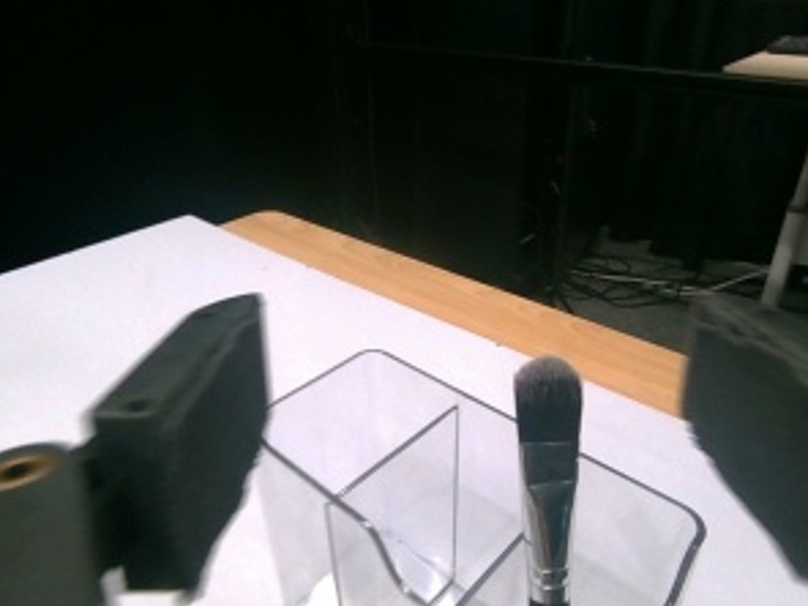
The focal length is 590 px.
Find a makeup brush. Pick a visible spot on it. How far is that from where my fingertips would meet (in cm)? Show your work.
Where the fingertips would meet: pixel (468, 337), depth ≈ 11.2 cm
Makeup brush: pixel (547, 498), depth ≈ 17.1 cm
Forward = object depth - fingertip depth = 17.1 - 11.2 = 5.9 cm
Right of the fingertips ≈ 2.8 cm
Down from the fingertips ≈ 5.1 cm
Distance = sqrt(forward^2 + right^2 + down^2) = sqrt(5.9^2 + 2.8^2 + 5.1^2) = 8.3 cm
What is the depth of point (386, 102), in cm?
147.7
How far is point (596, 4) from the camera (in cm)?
160.9
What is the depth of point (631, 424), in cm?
34.3
